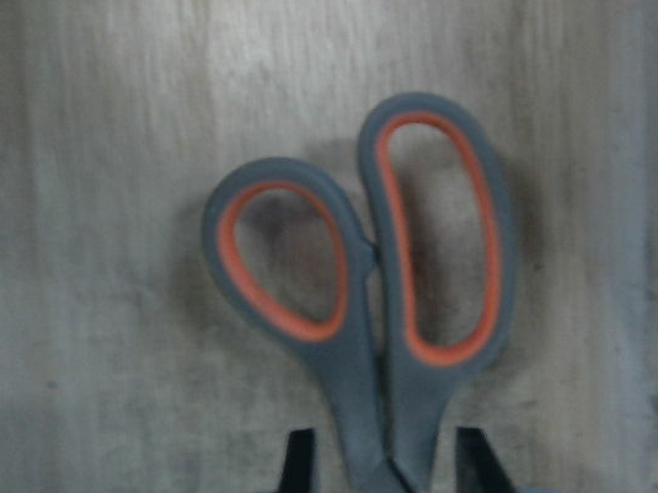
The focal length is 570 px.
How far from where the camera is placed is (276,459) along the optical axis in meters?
0.170

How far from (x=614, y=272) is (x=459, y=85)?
0.066 m

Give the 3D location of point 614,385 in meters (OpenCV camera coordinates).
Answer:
(0.075, 0.037, 0.148)

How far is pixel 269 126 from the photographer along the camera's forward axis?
161 mm

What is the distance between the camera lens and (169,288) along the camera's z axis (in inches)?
6.49

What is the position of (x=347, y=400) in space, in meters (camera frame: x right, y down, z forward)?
(0.005, 0.042, 0.156)

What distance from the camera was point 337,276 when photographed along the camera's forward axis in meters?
0.164

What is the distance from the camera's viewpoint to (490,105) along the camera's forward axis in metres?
0.162

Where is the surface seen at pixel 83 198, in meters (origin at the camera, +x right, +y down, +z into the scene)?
(-0.069, -0.013, 0.162)

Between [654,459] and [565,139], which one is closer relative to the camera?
[654,459]

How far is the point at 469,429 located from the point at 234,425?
0.223ft

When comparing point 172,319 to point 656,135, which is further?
point 172,319

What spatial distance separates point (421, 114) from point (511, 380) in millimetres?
83

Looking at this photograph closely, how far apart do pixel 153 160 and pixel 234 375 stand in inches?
2.59

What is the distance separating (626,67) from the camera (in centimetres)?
13.3

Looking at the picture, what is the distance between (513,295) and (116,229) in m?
0.115

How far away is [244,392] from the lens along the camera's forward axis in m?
0.168

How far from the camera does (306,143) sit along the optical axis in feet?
0.531

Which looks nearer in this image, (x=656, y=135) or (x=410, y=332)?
(x=656, y=135)

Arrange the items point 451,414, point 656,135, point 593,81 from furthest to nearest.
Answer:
point 451,414 > point 593,81 > point 656,135

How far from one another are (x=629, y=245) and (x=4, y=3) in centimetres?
17.5

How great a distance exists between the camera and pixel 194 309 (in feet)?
0.543

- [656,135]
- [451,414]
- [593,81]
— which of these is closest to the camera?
[656,135]
